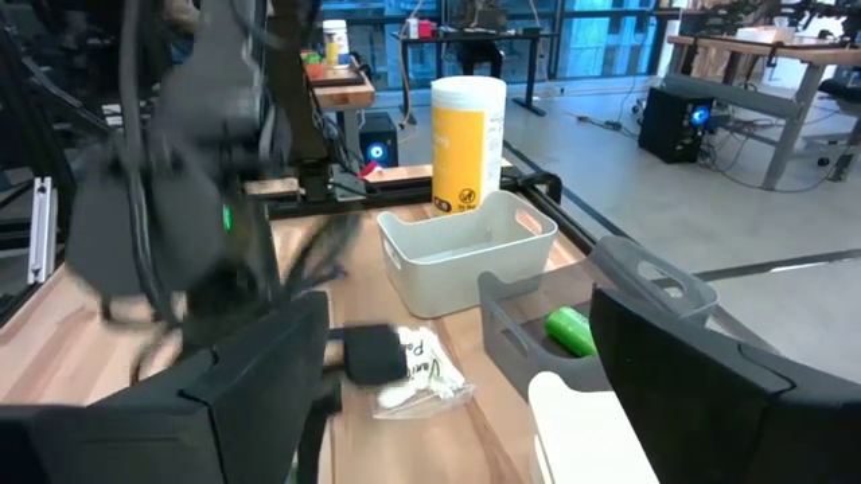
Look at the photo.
Could you work out how far sideways the hand needs to shift to line up with the green tube?
right: 5.1 inches
From where this photo was taken, how far away is the green tube?
17.5 inches
To aim at the green tube, must I shift up or down in what my camera sees?
down
